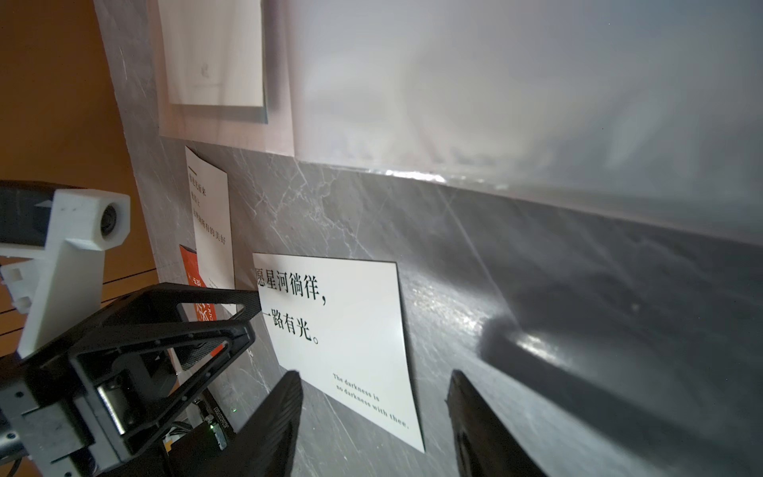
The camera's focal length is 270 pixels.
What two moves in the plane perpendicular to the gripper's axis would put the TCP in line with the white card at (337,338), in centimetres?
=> 2.3 left and 4.0 down
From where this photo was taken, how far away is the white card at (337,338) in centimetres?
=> 16.4
